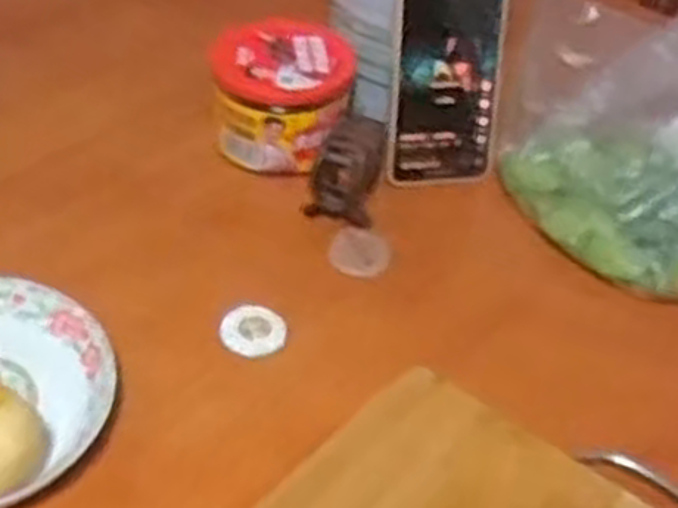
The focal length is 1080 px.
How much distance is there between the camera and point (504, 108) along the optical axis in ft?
2.637

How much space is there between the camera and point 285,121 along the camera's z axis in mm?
760

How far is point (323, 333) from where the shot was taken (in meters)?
0.679

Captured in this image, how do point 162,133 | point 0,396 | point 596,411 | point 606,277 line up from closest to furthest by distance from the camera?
point 0,396, point 596,411, point 606,277, point 162,133

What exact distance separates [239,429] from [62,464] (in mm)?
110

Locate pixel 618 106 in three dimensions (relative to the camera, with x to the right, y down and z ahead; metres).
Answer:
(0.197, -0.105, 0.797)

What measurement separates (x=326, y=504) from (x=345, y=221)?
0.787ft

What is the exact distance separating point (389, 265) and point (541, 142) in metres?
0.158

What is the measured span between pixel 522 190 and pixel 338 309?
0.177 m

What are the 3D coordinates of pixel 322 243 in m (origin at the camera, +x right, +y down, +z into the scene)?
(-0.012, -0.007, 0.741)

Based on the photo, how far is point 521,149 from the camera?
0.794 metres

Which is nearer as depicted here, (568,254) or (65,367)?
(65,367)

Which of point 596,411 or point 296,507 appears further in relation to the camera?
point 596,411

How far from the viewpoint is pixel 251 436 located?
2.077ft

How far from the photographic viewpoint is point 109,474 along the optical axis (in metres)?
0.605

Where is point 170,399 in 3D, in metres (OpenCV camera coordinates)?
(-0.102, 0.088, 0.646)

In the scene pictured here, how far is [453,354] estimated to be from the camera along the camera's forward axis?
681 mm

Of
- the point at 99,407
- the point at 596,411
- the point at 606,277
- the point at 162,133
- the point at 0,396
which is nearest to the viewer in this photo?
the point at 0,396

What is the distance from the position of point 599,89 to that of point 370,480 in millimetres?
357

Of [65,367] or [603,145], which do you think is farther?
[603,145]

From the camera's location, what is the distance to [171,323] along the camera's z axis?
68.0cm

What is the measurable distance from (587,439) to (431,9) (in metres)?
0.299

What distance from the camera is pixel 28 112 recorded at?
843 mm
